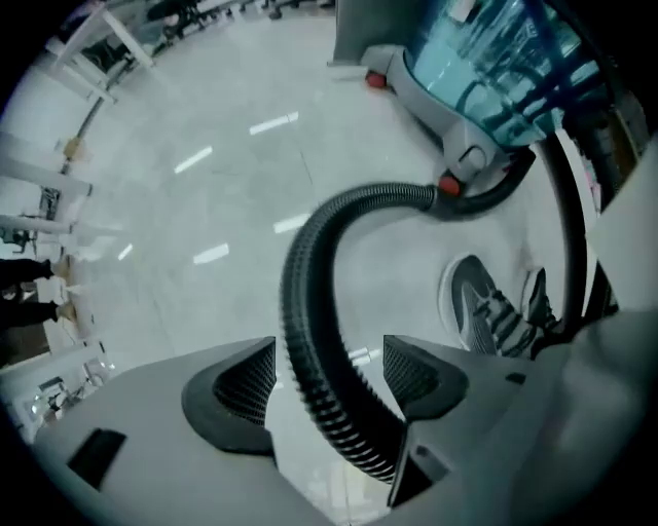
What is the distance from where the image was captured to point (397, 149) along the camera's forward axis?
0.246 m

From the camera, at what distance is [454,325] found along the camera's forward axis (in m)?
0.251

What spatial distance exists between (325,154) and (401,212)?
0.168 meters

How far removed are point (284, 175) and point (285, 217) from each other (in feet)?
0.254

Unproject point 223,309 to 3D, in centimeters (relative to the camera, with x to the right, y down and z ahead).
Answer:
(-19.2, 8.6, 24.1)

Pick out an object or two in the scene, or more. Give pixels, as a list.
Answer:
- hose (308, 339)

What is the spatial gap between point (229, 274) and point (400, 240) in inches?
11.75

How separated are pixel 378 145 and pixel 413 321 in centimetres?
33.0

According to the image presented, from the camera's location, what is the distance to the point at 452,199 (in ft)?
0.679

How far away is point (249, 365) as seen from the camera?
0.061m

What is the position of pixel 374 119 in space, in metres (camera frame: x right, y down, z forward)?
(0.090, -0.290, 0.245)

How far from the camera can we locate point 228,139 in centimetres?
24.1

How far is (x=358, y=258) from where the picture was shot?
0.816 feet

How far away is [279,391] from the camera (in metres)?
0.252

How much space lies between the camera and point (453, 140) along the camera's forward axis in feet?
0.530
